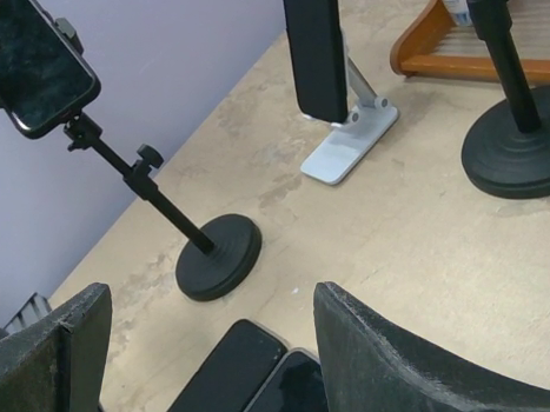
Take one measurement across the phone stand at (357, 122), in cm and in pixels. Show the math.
Physical span ≈ 11.2 cm
Opposite edges: (331, 184), (372, 88)
Span in pixels = √((372 - 331)² + (184 - 88)²) = 104 px
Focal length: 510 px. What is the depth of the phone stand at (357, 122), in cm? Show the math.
Distance from the camera = focal length × physical span / span in pixels = 510 × 11.2 / 104 = 54.9 cm
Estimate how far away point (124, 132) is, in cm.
80.8
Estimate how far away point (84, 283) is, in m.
0.759
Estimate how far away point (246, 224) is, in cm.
57.0
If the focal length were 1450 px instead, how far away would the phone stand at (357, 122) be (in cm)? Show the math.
Distance from the camera = focal length × physical span / span in pixels = 1450 × 11.2 / 104 = 156.2 cm
